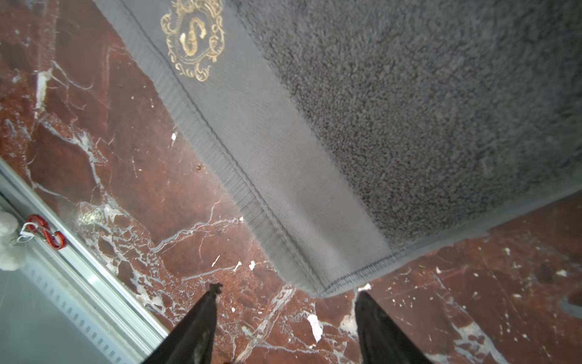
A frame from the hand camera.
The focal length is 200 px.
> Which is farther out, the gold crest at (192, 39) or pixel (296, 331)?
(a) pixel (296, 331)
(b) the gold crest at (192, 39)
(a) pixel (296, 331)
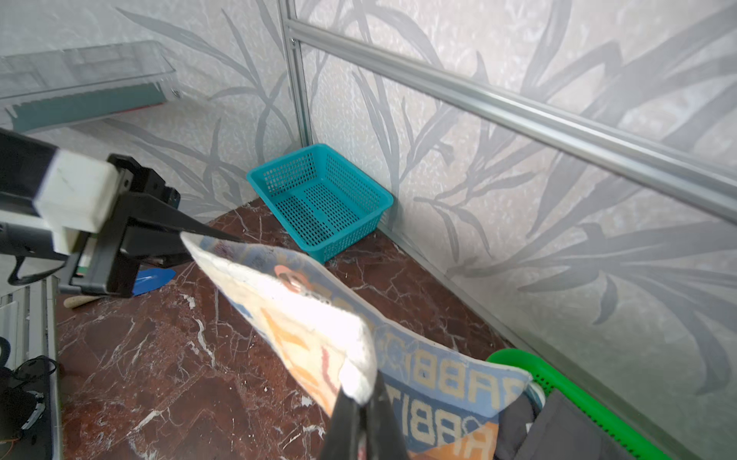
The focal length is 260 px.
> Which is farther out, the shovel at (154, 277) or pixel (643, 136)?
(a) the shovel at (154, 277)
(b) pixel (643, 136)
(a) the shovel at (154, 277)
